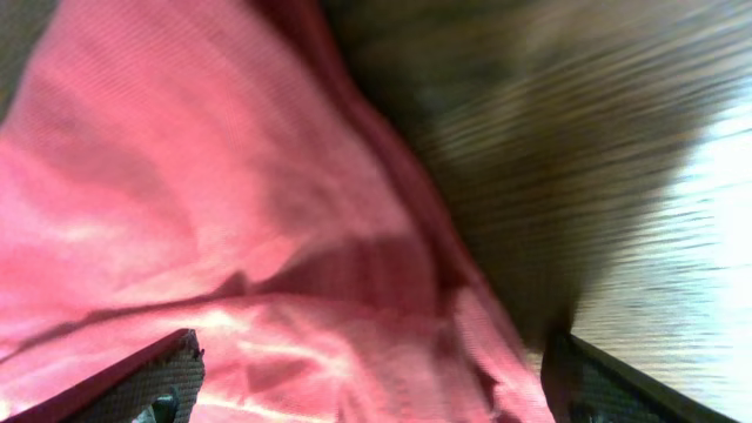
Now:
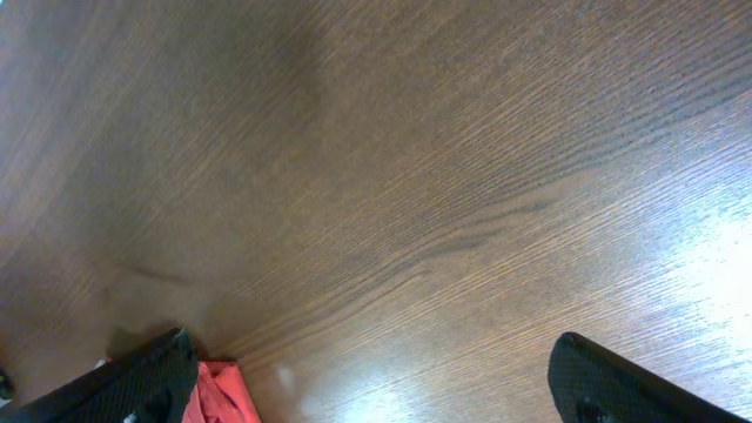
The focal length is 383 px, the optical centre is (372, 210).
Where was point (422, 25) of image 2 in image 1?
out of view
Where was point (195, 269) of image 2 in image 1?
out of view
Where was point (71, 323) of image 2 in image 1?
out of view
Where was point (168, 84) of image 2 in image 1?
out of view
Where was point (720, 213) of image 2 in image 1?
out of view
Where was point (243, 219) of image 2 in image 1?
out of view
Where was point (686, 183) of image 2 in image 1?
out of view
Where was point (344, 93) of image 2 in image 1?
out of view
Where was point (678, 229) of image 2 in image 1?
out of view
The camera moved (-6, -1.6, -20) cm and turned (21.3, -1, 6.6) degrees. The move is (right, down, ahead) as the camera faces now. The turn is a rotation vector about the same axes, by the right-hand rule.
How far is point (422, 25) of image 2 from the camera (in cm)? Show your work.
Match in image 1: out of view, so can't triangulate
Depth ~ 24.5 cm
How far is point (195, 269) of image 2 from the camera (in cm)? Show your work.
Match in image 1: out of view, so can't triangulate
Depth ~ 37.2 cm
